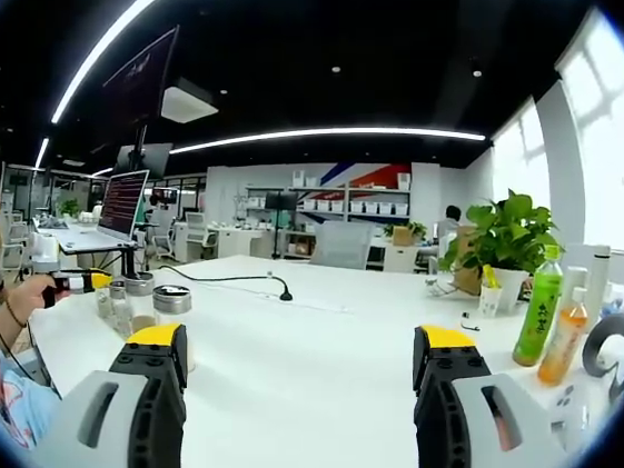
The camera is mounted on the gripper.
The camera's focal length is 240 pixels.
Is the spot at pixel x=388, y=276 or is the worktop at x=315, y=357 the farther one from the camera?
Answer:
The spot at pixel x=388, y=276.
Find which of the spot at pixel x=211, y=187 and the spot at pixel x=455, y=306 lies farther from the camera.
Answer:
The spot at pixel x=211, y=187.
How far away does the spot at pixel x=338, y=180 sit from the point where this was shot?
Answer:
5.18 m.
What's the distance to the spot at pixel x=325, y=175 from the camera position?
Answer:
5.24 m.
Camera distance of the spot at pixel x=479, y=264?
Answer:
0.58 m.
